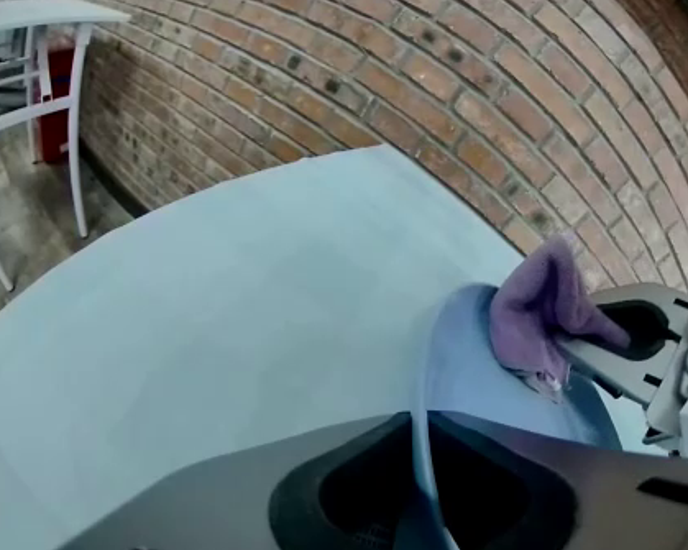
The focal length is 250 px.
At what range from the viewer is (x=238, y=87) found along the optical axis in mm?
517

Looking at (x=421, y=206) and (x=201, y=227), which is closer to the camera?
(x=201, y=227)

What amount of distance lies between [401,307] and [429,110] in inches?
16.45

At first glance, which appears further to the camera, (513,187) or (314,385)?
(513,187)

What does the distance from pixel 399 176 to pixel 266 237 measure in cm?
26.3

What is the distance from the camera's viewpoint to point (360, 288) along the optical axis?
16.1 cm

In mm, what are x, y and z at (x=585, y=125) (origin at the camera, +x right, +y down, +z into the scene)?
(412, -291, 275)

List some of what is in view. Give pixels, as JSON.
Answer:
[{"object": "brick wall", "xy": [429, 55]}]

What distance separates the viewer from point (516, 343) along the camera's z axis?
14.2 cm

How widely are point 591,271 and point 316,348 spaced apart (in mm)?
628

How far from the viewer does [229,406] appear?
88mm

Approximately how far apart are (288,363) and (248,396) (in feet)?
0.074

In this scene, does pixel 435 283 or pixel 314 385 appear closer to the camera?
pixel 314 385

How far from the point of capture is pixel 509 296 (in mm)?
146

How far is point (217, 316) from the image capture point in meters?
0.109

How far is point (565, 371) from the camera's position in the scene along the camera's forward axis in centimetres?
13.2

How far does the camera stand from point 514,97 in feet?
1.045

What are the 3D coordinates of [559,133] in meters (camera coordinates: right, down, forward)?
(0.370, -0.273, 0.308)
